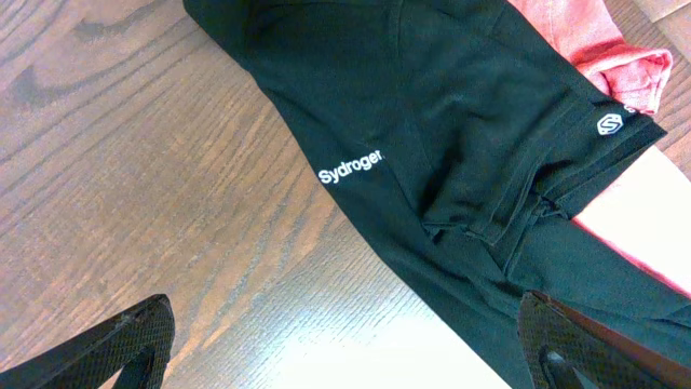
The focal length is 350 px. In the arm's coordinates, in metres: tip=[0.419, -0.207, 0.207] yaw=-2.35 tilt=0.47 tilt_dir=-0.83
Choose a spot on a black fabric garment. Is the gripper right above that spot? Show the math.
Black fabric garment: at (447, 120)
Spot straight below the gripper: (336, 243)
Error right in the image ≈ 0.093 m
Error up in the image ≈ 0.107 m
Image right, in the arm's axes = (cos(yaw), sin(yaw)) = (cos(-2.35), sin(-2.35)) = (-0.703, -0.711)
Image up, in the arm's axes = (-sin(yaw), cos(yaw)) = (0.711, -0.703)
Move = error right · image right + error up · image up = 0.093 · (-0.703, -0.711) + 0.107 · (0.711, -0.703) = (0.011, -0.141) m
Target = tip + move = (0.419, -0.207) + (0.011, -0.141) = (0.430, -0.348) m
Length of the move = √(0.011² + (-0.141)²) = 0.141 m
Lined up (within 0.02 m)? 0.141 ≥ 0.02, so no
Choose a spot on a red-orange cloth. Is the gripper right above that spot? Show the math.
Red-orange cloth: at (627, 69)
Spot straight below the gripper: (336, 243)
Error right in the image ≈ 0.241 m
Error up in the image ≈ 0.149 m
Image right, in the arm's axes = (cos(yaw), sin(yaw)) = (cos(-2.35), sin(-2.35)) = (-0.703, -0.711)
Image up, in the arm's axes = (-sin(yaw), cos(yaw)) = (0.711, -0.703)
Move = error right · image right + error up · image up = 0.241 · (-0.703, -0.711) + 0.149 · (0.711, -0.703) = (-0.063, -0.276) m
Target = tip + move = (0.419, -0.207) + (-0.063, -0.276) = (0.356, -0.483) m
Length of the move = √((-0.063)² + (-0.276)²) = 0.283 m
Lined up (within 0.02 m)? 0.283 ≥ 0.02, so no
